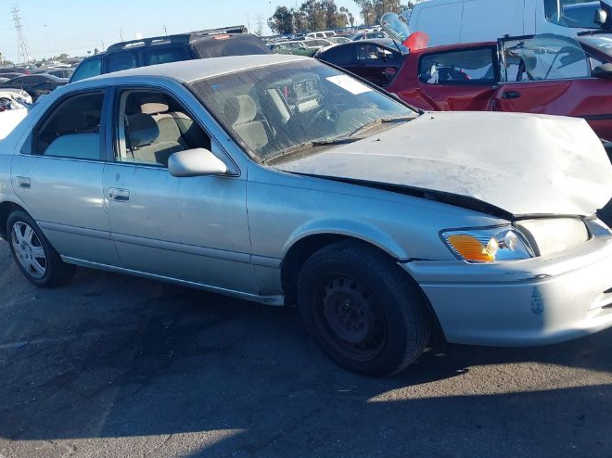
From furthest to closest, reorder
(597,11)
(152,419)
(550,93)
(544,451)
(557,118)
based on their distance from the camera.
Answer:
1. (597,11)
2. (550,93)
3. (557,118)
4. (152,419)
5. (544,451)

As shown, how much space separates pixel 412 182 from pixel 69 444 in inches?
83.2

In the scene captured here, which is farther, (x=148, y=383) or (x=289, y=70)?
(x=289, y=70)

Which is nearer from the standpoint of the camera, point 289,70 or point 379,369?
point 379,369

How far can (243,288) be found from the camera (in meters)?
4.12

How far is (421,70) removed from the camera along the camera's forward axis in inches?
332

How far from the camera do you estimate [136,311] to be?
16.4 ft

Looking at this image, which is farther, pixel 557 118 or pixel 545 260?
pixel 557 118

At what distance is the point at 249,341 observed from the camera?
14.1ft

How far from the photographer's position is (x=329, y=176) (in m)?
3.59

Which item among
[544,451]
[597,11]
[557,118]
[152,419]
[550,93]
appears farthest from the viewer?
[597,11]

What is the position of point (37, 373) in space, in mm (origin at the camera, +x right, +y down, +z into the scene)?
(-1633, 877, 4208)

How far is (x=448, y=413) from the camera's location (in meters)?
3.26

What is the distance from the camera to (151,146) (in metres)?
4.55

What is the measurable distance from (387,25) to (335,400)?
933 centimetres

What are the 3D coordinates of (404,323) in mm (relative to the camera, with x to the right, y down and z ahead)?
(473, 451, 3340)

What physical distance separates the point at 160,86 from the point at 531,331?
8.80ft

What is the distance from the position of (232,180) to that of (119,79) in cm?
140

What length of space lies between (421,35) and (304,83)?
7.35 meters

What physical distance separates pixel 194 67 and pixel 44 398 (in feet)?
7.55

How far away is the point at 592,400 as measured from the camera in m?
3.23

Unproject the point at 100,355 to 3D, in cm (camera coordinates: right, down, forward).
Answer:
(-129, 80, 435)

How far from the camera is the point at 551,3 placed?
11792 mm
